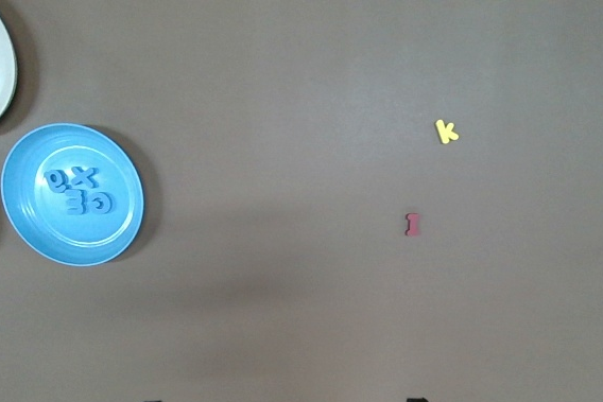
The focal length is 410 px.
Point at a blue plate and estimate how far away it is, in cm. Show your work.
Pixel: (71, 185)
Endpoints: (2, 195), (142, 195)
Size in pixels = 142 - 2 = 140 px
Real size ≈ 19.7 cm
Depth = focal length × real size / size in pixels = 410 × 19.7 / 140 = 57.7 cm
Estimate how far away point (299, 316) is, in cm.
63.2
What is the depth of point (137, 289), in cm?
62.6
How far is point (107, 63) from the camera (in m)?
0.552
